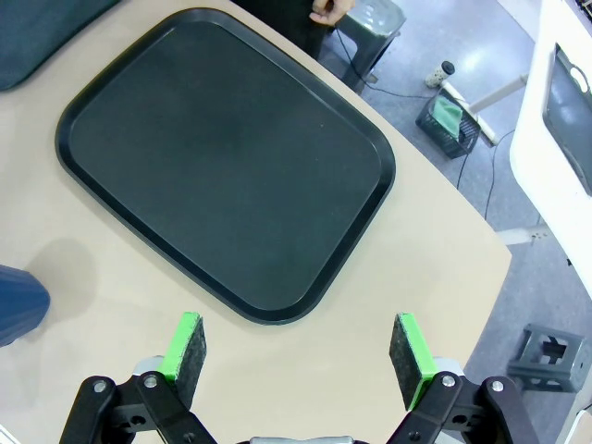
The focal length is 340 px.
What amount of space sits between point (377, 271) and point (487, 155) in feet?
5.34

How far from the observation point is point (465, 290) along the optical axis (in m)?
0.41

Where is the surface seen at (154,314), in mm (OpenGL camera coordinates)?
(-141, -85, -303)

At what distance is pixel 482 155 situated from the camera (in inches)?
62.93

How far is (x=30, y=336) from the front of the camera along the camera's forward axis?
10.19 inches

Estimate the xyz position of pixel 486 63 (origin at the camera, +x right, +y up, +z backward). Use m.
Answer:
(1.231, 1.079, -1.747)

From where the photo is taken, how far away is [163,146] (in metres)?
0.33

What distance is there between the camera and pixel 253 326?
0.33 m

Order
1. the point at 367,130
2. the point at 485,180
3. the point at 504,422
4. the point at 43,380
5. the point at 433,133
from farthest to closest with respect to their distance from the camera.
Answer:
the point at 485,180, the point at 433,133, the point at 367,130, the point at 43,380, the point at 504,422

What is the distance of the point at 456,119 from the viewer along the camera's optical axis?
4.759 feet

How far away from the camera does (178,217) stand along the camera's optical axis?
32.0 centimetres

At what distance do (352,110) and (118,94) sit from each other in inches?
10.84

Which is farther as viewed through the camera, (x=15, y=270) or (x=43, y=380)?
(x=43, y=380)

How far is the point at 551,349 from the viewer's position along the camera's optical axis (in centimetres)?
147.4

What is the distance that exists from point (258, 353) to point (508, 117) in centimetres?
212.3

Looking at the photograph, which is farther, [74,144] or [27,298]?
[74,144]

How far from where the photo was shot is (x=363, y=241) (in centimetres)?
37.8

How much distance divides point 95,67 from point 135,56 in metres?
0.05

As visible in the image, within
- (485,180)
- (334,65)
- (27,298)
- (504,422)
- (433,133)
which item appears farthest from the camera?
(485,180)

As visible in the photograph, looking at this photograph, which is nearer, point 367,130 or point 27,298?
point 27,298

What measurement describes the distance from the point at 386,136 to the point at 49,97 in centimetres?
41.9

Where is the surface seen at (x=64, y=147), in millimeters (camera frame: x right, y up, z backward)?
(-247, 87, -287)

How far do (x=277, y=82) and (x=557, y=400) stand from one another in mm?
2582
